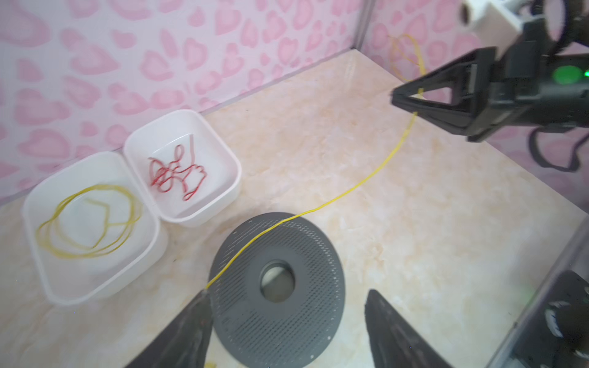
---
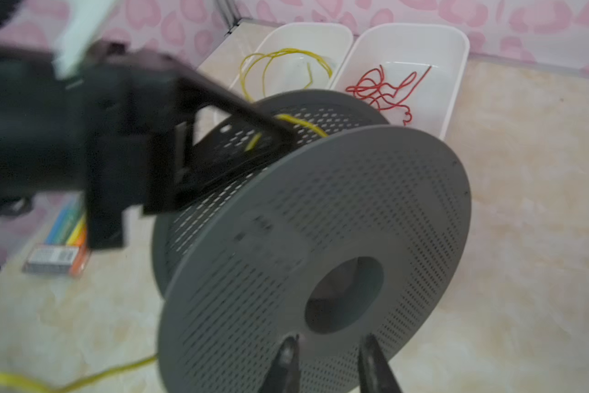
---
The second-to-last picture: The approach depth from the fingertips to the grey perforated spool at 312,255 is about 177 millimeters.
